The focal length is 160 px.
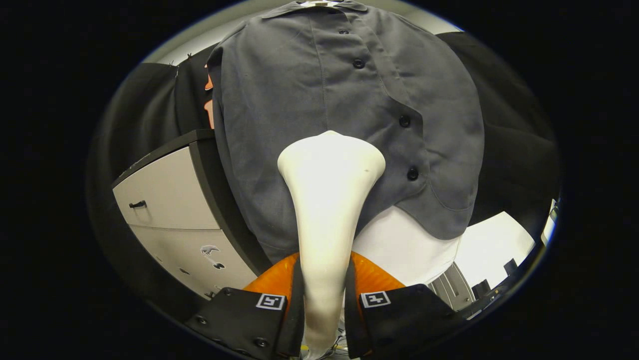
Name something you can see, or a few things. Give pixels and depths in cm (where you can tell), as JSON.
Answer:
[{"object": "grey button-up shirt", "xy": [310, 100], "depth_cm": 16.8}, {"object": "white garment steamer", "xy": [326, 199], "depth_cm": 13.0}, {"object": "grey drawer cabinet", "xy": [170, 210]}, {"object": "small black handle", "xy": [138, 204]}]

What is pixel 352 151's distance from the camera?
153 mm

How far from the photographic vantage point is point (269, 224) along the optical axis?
0.20 metres

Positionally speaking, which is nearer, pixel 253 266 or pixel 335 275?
pixel 335 275

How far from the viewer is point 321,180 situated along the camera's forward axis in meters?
0.14

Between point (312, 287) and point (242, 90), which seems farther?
point (242, 90)

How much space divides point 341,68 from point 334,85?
0.04 m

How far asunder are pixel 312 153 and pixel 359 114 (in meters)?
0.08

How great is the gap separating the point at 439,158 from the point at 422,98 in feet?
0.32

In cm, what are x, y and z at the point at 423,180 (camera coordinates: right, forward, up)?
(13.3, 19.0, 1.0)

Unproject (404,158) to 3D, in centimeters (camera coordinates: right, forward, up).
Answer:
(9.9, 18.2, 4.0)

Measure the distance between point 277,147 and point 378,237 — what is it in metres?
0.19

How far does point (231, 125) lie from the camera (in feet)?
0.53

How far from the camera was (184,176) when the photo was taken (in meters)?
0.18

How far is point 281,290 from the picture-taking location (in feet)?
0.26

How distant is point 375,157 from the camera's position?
0.16 m

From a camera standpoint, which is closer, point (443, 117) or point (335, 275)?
point (335, 275)

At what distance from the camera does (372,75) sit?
0.15 meters
